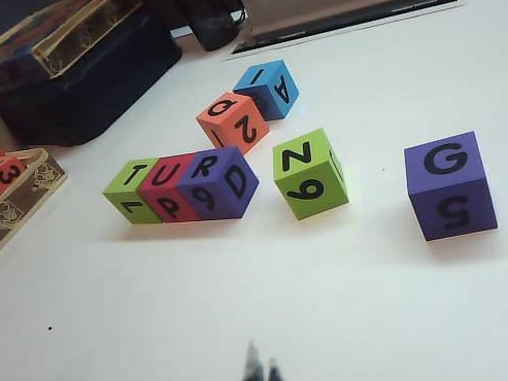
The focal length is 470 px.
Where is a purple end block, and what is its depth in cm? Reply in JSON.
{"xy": [447, 181], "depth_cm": 30.9}
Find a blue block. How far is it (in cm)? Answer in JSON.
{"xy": [268, 83], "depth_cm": 53.3}
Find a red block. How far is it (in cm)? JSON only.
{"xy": [159, 192], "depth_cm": 46.2}
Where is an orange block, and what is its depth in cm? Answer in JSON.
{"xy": [232, 122], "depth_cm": 51.6}
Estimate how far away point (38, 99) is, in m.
0.723
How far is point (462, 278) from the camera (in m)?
0.312
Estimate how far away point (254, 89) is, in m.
0.541
